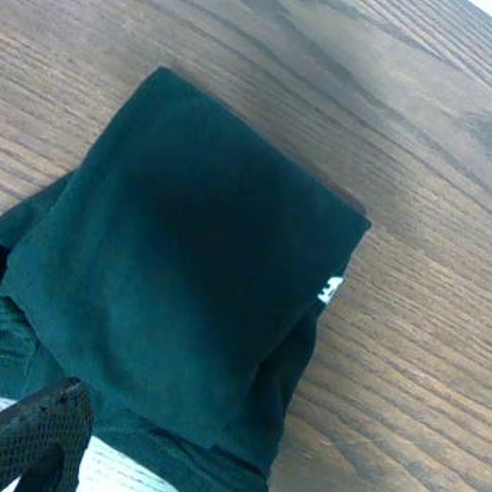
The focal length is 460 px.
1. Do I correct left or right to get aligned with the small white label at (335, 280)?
right
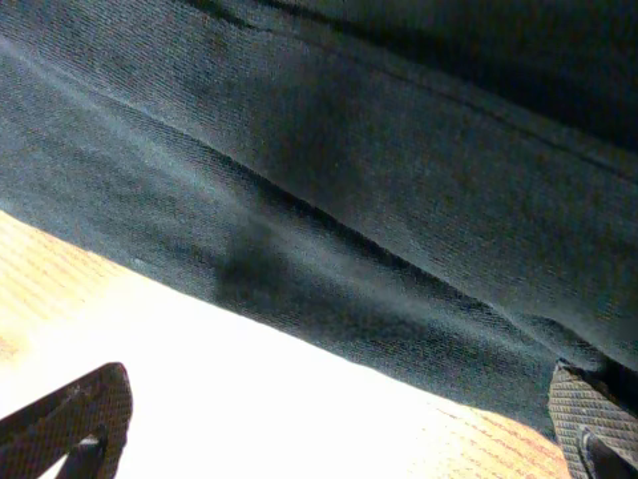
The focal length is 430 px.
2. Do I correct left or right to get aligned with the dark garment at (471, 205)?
right
